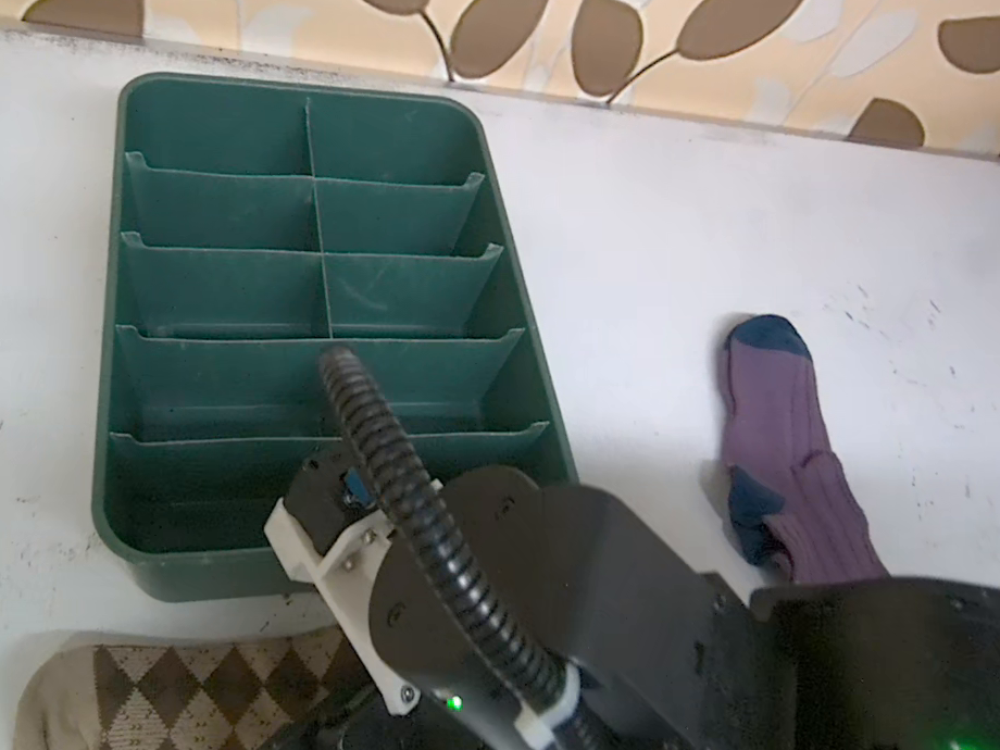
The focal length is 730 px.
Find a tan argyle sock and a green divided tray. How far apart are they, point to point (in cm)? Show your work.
Tan argyle sock: at (144, 726), depth ≈ 34.9 cm
Green divided tray: at (310, 219), depth ≈ 47.1 cm
Difference in the image plane ≈ 26.7 cm
Depth difference = 47.1 − 34.9 = 12.2 cm
Straight-line distance = √(difference in the image plane² + depth difference²) = √(26.7² + 12.2²) = 29.4 cm
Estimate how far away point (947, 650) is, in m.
0.167
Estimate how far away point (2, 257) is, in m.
0.471
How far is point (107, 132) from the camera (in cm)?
54.0
